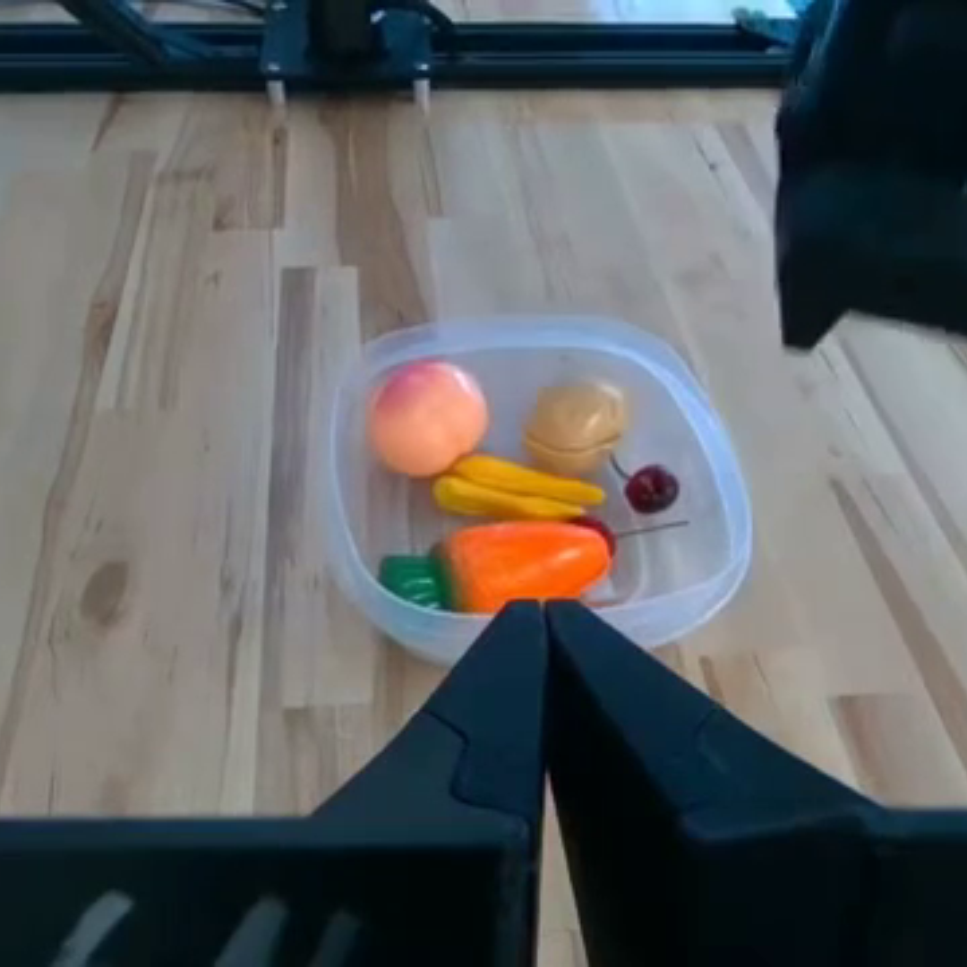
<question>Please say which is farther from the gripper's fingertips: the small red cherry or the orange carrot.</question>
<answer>small red cherry</answer>
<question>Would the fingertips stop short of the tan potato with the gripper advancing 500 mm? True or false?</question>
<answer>False</answer>
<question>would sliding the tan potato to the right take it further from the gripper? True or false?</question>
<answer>True</answer>
